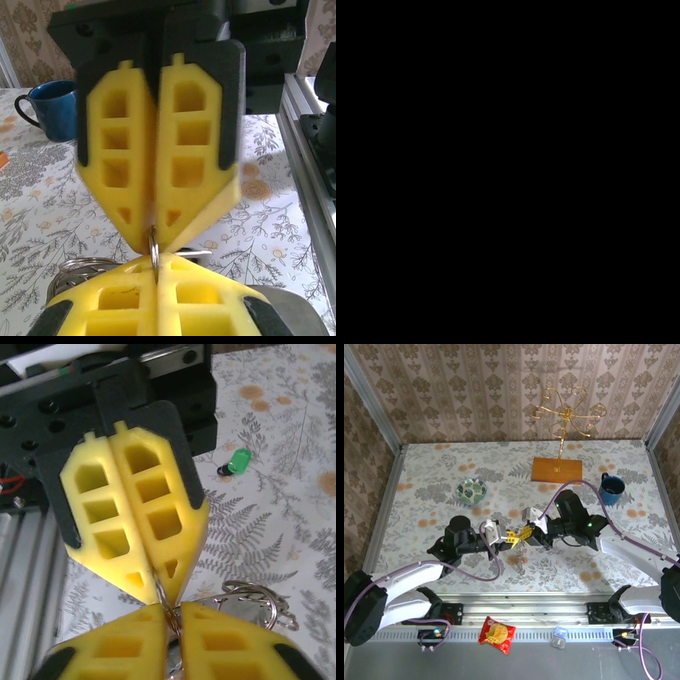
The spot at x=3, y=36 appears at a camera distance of 697 mm.
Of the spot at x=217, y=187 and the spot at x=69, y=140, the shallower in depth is the spot at x=217, y=187.
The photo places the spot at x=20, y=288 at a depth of 267 mm.
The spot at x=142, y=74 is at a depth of 92 mm.
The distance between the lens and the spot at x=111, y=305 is 73 mm.
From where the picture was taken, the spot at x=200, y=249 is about 293 mm away.
